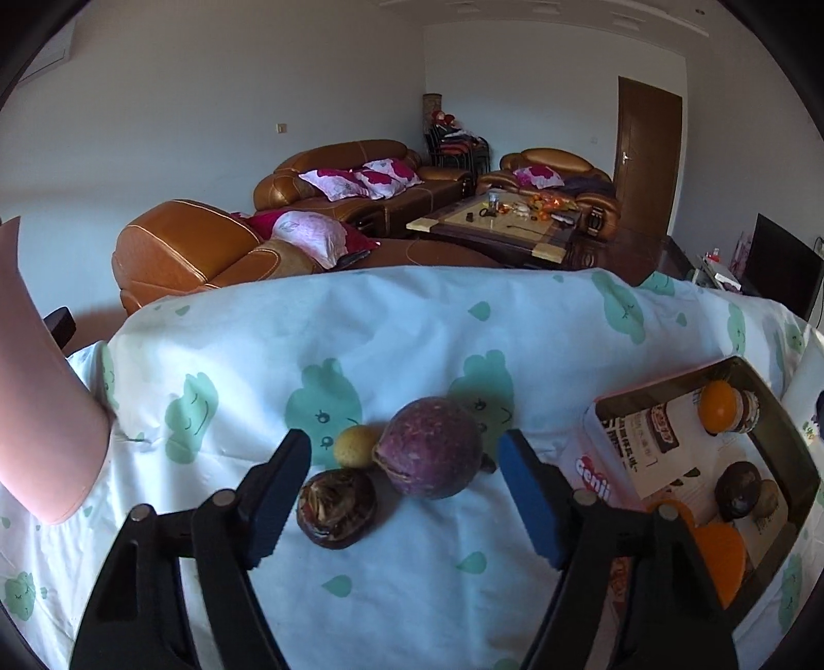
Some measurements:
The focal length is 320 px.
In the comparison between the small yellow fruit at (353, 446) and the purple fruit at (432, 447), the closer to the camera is the purple fruit.
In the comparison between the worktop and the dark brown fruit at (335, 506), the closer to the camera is the dark brown fruit.
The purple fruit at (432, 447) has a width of 4.8 cm.
